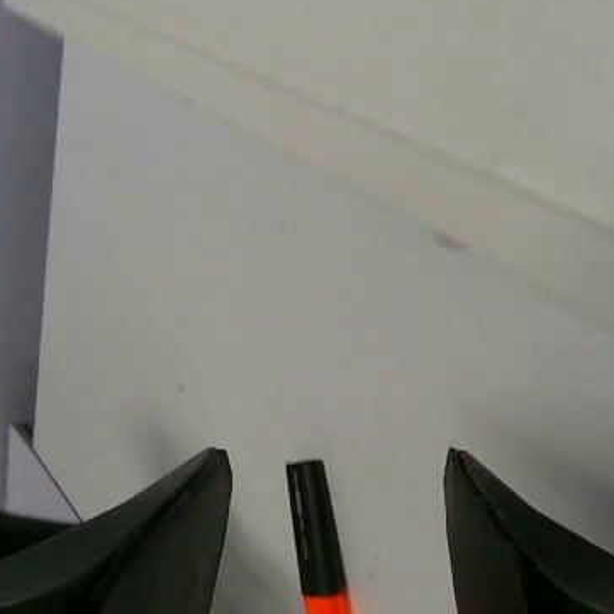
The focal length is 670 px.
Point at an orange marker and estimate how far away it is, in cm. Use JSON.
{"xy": [321, 569], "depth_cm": 35.5}
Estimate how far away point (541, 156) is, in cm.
8.1
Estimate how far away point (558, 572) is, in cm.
8.2
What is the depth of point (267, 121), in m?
0.12
